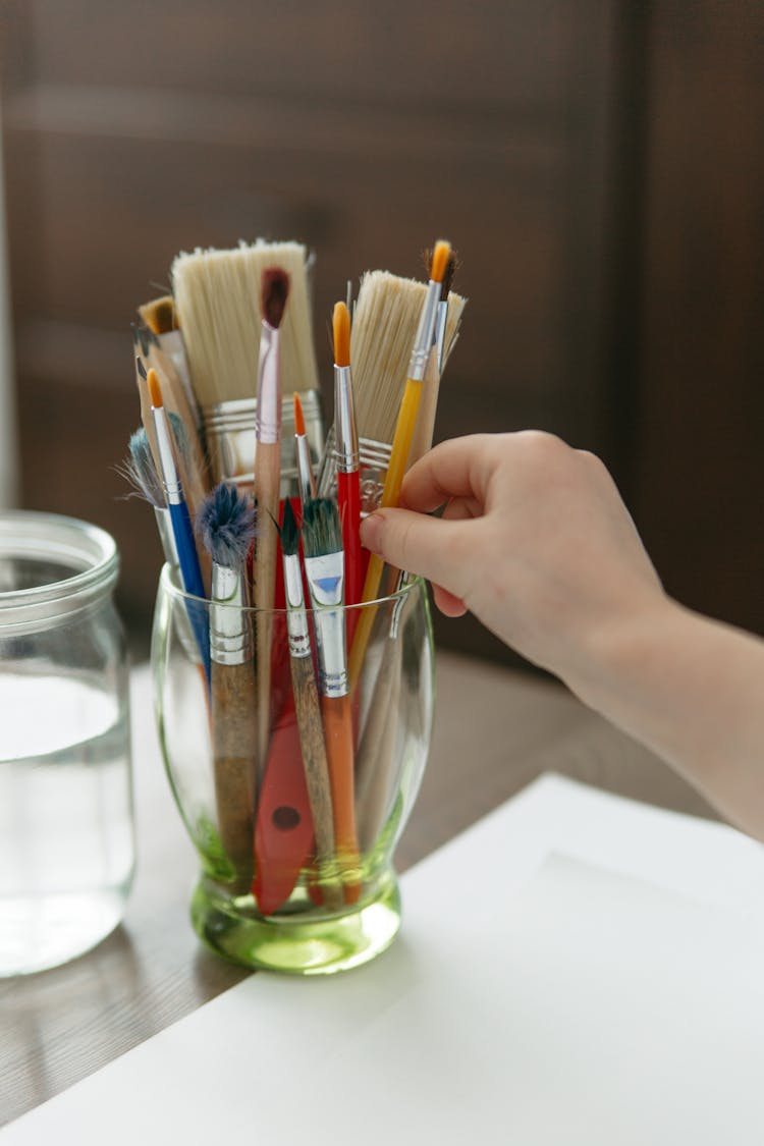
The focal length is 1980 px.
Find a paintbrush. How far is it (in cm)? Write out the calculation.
Position in the image: (269, 480)
Edges: (263, 759), (273, 267)
Span in the image = √((273 − 263)² + (759 − 267)²) = 492 px
Actual span ≈ 14.2 cm
Distance from the camera = focal length × actual span / span in the image = 1980 × 14.2 / 492 = 57.1 cm
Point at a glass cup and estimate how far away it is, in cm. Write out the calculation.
Position in the image: (303, 782)
Edges: (282, 611), (303, 972)
Span in the image = √((303 − 282)² + (972 − 611)²) = 362 px
Actual span ≈ 11.0 cm
Distance from the camera = focal length × actual span / span in the image = 1980 × 11.0 / 362 = 60.2 cm
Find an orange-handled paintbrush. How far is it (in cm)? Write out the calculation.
Position in the image: (399, 446)
Edges: (351, 687), (441, 239)
Span in the image = √((441 − 351)² + (687 − 239)²) = 457 px
Actual span ≈ 13.3 cm
Distance from the camera = focal length × actual span / span in the image = 1980 × 13.3 / 457 = 57.6 cm
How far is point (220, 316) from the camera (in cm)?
59.4
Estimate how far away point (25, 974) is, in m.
0.625
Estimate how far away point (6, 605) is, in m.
0.593
